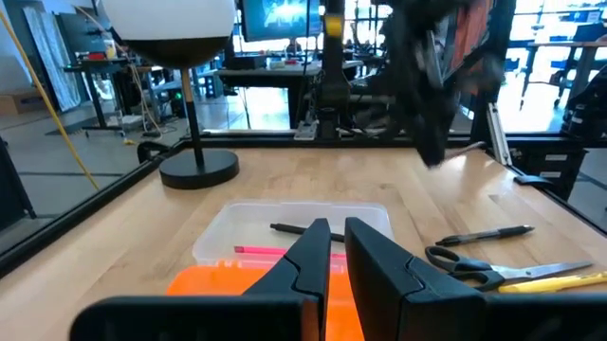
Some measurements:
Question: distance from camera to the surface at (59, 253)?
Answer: Depth: 15.8 in.

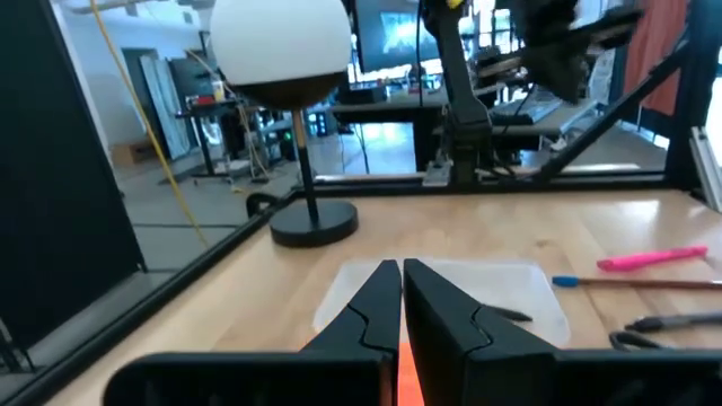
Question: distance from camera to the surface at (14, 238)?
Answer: Depth: 75.7 in.

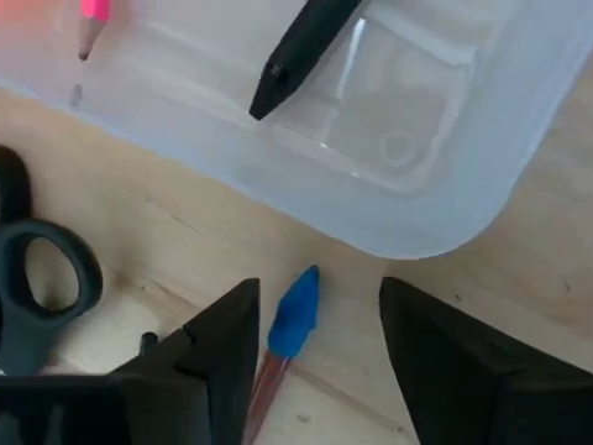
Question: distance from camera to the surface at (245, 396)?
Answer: Depth: 3.3 in.

